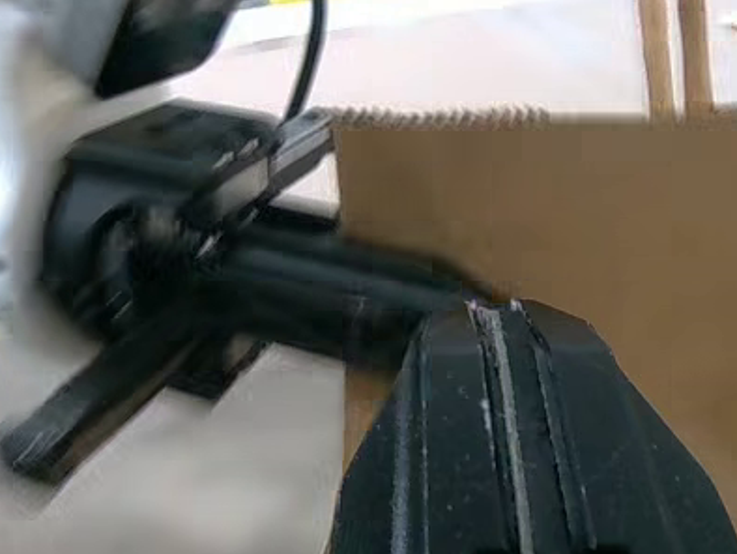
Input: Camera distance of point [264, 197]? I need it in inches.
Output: 6.3 inches
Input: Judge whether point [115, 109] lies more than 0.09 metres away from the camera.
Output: Yes
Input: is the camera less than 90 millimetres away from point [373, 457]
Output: Yes
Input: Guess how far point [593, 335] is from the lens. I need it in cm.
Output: 7.8 centimetres
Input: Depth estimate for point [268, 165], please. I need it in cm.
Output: 16.1 centimetres
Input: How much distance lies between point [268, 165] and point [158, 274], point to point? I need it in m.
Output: 0.034 metres
